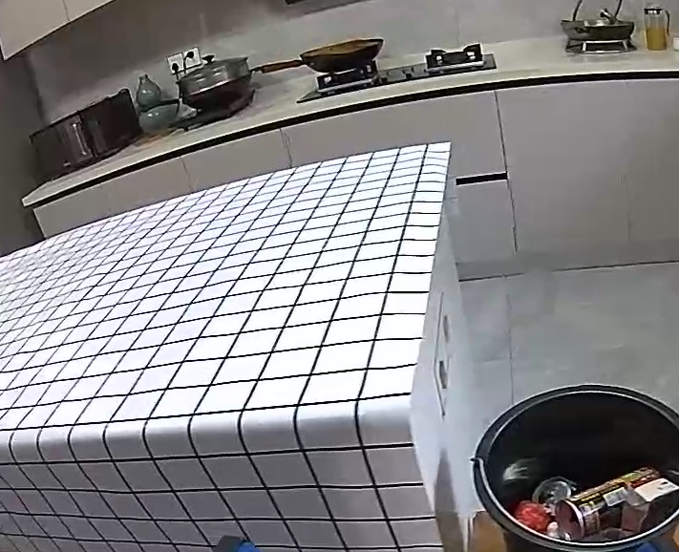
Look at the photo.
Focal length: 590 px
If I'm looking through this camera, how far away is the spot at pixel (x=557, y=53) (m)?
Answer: 2.053
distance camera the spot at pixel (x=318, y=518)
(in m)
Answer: 0.445
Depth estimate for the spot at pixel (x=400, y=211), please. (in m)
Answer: 0.721
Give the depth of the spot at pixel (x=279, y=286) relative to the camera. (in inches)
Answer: 24.3
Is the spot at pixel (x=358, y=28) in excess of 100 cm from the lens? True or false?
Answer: true
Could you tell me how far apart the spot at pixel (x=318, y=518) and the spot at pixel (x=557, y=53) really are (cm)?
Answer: 210.6
